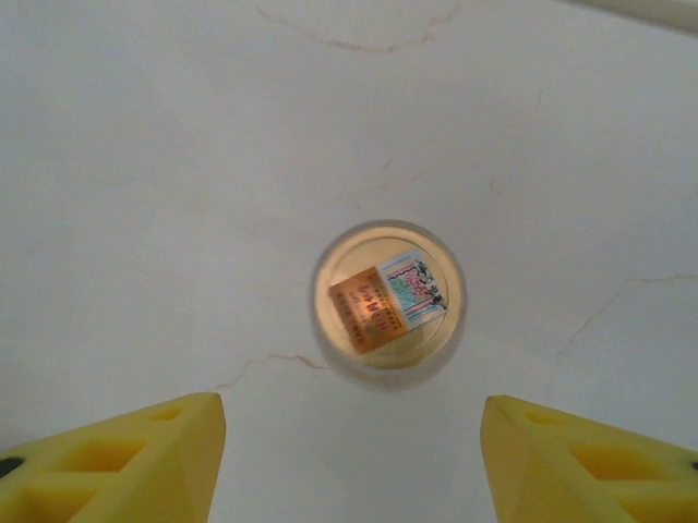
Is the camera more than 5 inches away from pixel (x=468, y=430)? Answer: yep
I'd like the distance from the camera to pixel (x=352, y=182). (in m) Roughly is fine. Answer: The depth is 0.22 metres.
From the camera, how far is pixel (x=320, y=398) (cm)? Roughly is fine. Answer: Somewhere near 19 centimetres.
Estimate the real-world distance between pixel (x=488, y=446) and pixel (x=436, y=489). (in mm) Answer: Best guess: 109 millimetres.
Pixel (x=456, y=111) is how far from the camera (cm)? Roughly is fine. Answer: Roughly 22 centimetres.
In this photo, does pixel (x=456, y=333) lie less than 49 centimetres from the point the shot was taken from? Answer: yep
